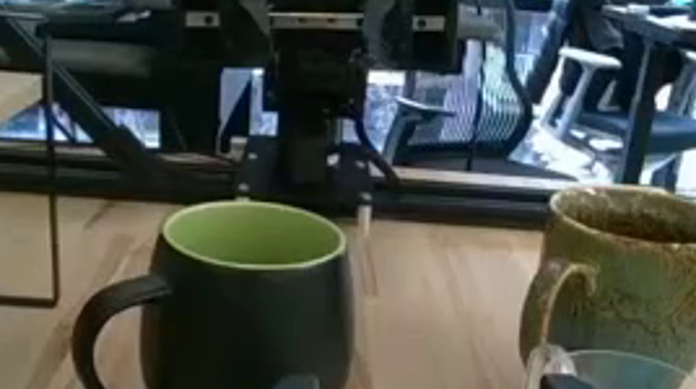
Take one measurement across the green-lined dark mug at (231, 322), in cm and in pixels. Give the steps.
Real size ≈ 12.2 cm
Opposite edges: (76, 322), (351, 322)
Size in pixels = 351 - 76 = 275 px
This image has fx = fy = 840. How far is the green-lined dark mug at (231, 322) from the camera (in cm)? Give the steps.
Depth = focal length × real size / size in pixels = 840 × 12.2 / 275 = 37.3 cm
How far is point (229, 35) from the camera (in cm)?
58.0
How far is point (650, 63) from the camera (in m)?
3.012
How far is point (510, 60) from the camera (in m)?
3.260
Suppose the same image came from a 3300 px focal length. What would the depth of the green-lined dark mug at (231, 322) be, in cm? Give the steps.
Depth = focal length × real size / size in pixels = 3300 × 12.2 / 275 = 146.4 cm
